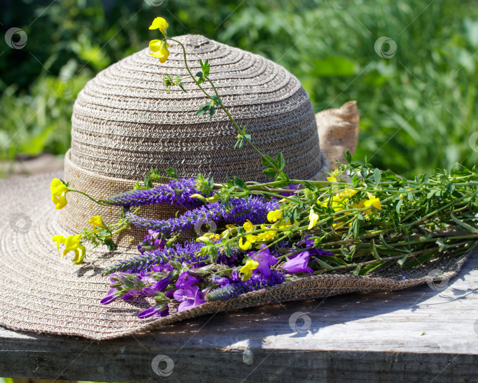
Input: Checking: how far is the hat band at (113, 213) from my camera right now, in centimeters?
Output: Roughly 50.9 cm
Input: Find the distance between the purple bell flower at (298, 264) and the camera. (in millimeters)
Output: Roughly 436 mm
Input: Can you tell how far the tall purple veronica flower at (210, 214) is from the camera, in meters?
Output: Roughly 0.445 m
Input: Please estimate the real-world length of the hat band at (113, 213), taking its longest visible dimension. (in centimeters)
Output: Roughly 19.4 cm
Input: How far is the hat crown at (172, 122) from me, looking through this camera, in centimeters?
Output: Roughly 48.0 cm
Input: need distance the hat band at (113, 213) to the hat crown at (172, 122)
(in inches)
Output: Roughly 3.2 in
